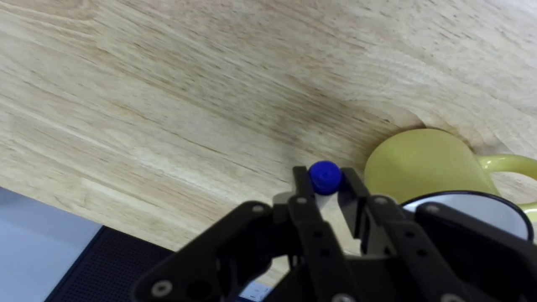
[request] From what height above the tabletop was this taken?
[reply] 23.1 centimetres.
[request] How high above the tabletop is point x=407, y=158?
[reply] 4.0 centimetres.
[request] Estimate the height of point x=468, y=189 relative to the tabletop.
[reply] 8.5 centimetres.
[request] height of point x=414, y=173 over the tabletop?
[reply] 6.0 centimetres.
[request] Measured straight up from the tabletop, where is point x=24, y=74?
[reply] 0.0 centimetres.
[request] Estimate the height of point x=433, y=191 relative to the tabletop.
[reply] 8.4 centimetres.
